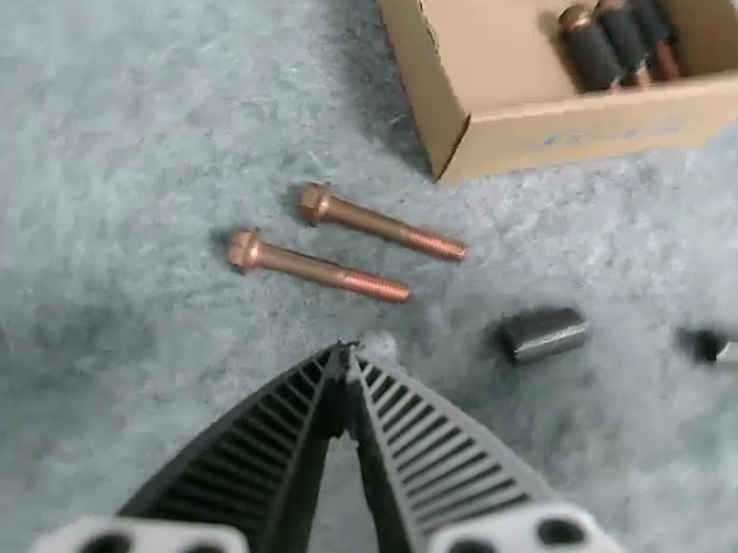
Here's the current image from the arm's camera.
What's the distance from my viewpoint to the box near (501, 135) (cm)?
around 23.1 cm
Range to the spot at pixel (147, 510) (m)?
around 0.082 m
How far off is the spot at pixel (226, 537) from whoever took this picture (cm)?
around 7.3 cm
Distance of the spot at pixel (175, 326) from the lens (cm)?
around 22.9 cm
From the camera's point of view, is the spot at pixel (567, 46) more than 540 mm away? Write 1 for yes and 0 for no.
0
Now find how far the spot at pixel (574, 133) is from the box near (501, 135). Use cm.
around 3.8 cm
